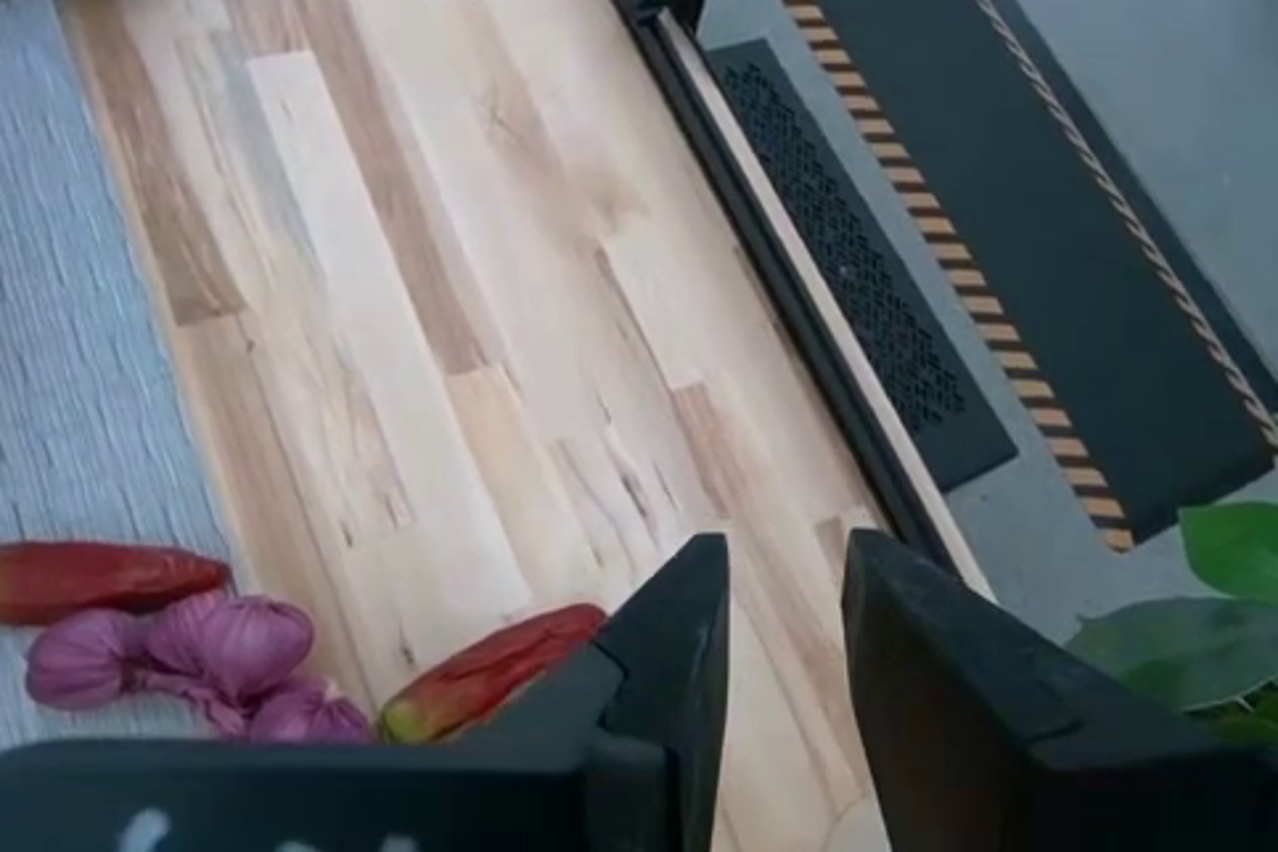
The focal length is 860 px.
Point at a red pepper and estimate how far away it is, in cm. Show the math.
Position in the image: (22, 586)
Edges: (66, 543), (66, 615)
Apparent size = 615 - 543 = 72 px
Real size ≈ 3.5 cm
Depth = focal length * real size / apparent size = 860 * 3.5 / 72 = 41.8 cm
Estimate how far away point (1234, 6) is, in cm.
224.0
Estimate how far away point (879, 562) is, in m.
0.097
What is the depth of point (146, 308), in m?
0.502
